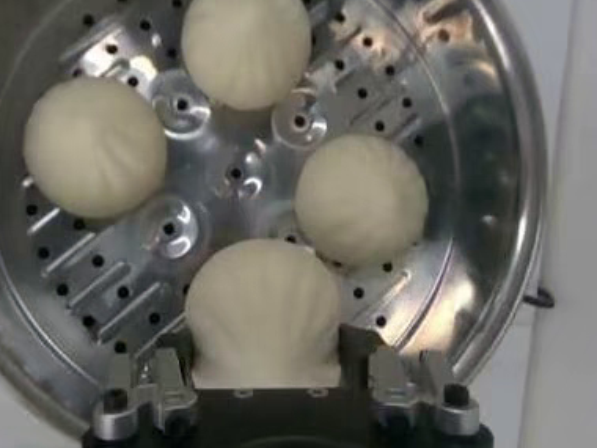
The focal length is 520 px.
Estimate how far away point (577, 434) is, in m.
0.469
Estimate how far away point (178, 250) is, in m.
0.300
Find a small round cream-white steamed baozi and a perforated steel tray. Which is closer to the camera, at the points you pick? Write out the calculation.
Small round cream-white steamed baozi: at (263, 316), depth ≈ 22.9 cm
Perforated steel tray: at (131, 246), depth ≈ 29.8 cm
Depths: 22.9 < 29.8
Closer to the camera: small round cream-white steamed baozi
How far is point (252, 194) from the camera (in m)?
0.307
